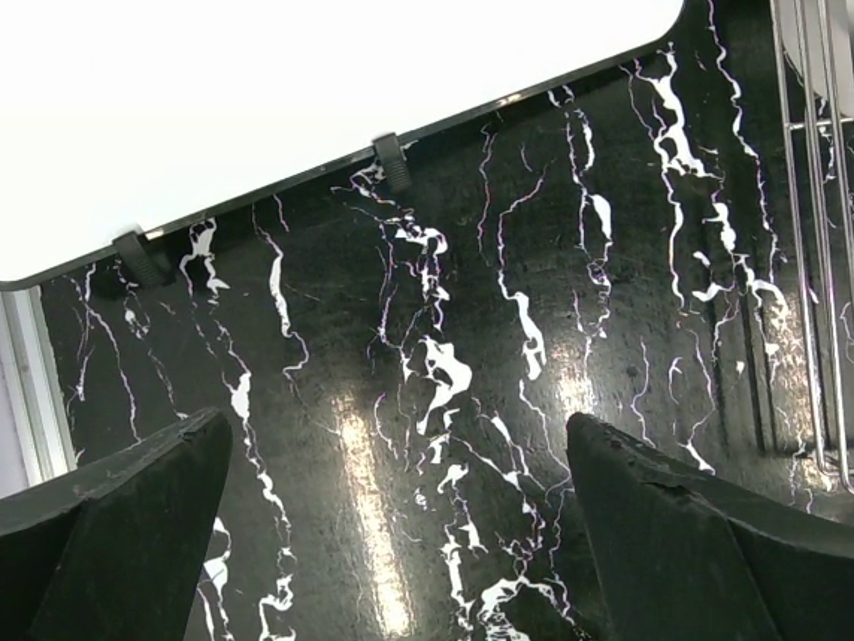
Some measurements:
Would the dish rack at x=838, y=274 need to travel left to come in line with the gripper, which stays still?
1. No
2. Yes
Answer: 2. Yes
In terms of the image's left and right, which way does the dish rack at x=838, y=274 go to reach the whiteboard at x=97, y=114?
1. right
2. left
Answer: 2. left
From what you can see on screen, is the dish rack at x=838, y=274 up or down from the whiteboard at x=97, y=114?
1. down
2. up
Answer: 1. down
